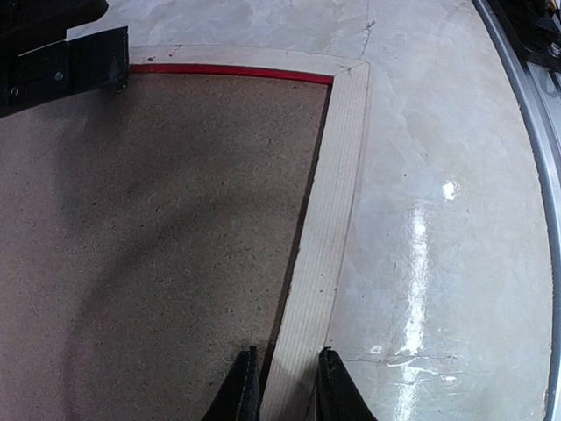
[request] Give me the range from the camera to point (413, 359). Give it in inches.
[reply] The depth is 4.2 in.
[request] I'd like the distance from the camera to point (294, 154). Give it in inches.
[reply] Approximately 5.5 in.
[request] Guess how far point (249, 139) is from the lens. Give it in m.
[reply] Around 0.144 m.
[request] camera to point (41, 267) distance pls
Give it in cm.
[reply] The depth is 12.8 cm.
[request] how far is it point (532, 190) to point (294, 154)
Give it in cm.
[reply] The distance is about 12.8 cm.
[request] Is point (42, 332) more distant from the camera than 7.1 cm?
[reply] yes
